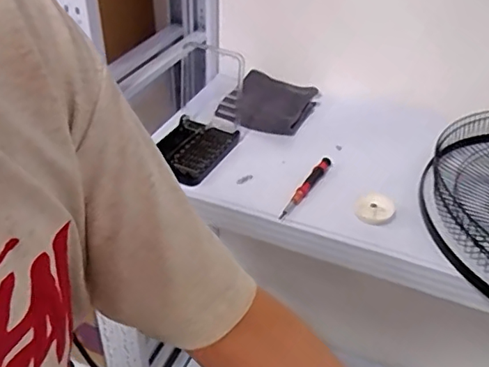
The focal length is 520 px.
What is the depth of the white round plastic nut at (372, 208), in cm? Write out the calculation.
Opposite edges: (354, 208), (395, 208)
Actual span across the line of sight ≈ 6.0 cm
Span in the image = 395 − 354 = 41 px
Distance = focal length × actual span / span in the image = 520 × 6.0 / 41 = 76.1 cm
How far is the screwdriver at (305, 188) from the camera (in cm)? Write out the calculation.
Opposite edges: (329, 158), (278, 218)
Actual span across the line of sight ≈ 12.2 cm
Span in the image = √((329 − 278)² + (218 − 158)²) = 79 px
Distance = focal length × actual span / span in the image = 520 × 12.2 / 79 = 80.3 cm
